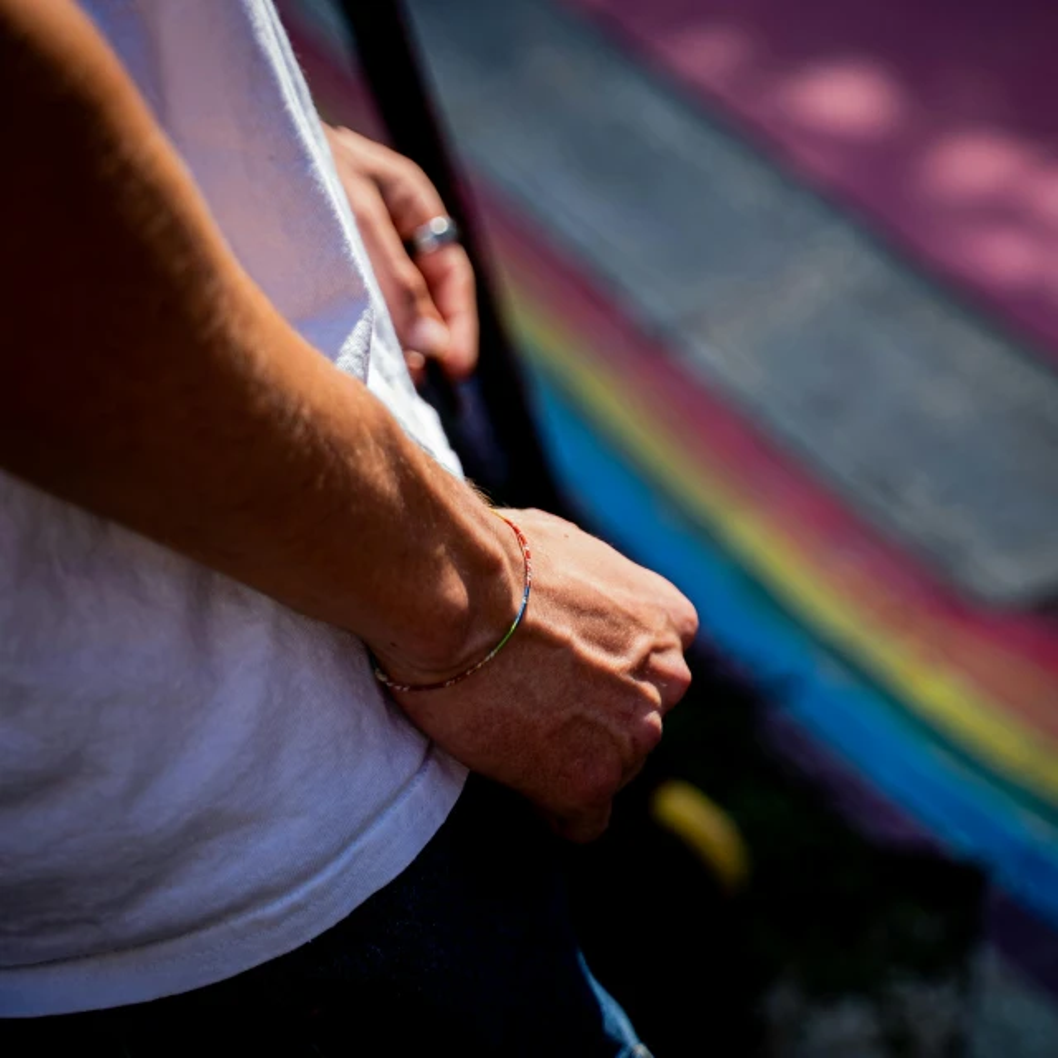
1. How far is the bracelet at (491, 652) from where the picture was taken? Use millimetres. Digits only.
547
